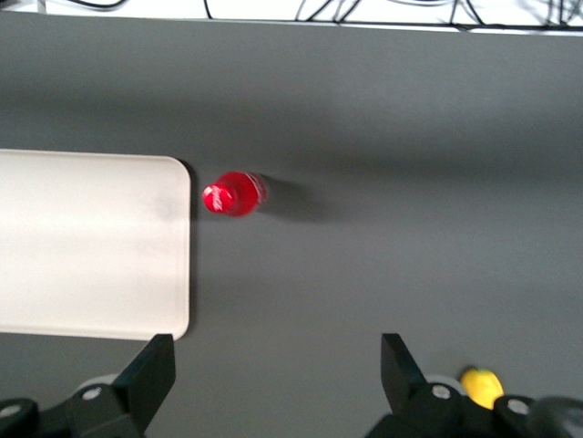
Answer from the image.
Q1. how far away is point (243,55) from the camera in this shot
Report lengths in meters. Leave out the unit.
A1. 0.476

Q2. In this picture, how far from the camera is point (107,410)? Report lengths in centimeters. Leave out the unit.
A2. 9.3

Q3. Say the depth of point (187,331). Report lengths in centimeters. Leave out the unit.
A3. 52.0

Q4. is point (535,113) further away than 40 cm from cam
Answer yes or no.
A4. yes

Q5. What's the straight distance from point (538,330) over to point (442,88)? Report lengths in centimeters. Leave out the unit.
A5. 37.8

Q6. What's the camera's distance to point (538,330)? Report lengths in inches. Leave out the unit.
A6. 20.1

